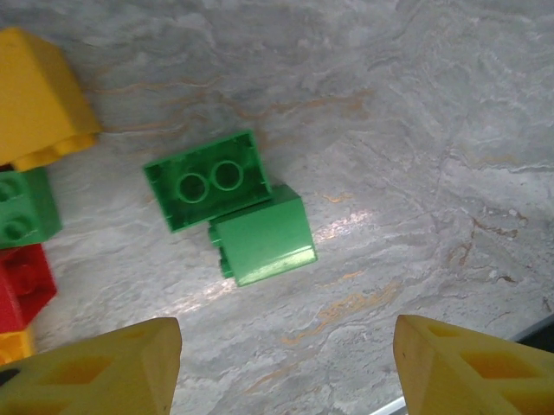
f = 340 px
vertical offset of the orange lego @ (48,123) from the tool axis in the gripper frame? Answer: up by 47 mm
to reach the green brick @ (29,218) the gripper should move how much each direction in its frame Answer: left by 106 mm, then up by 8 mm, then forward by 54 mm
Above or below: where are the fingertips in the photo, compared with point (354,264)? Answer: below
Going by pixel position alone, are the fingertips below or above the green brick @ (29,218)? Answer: below
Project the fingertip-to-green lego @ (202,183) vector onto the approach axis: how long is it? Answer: 70 mm
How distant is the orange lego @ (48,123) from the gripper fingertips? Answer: 111 mm
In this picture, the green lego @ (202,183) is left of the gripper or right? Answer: left
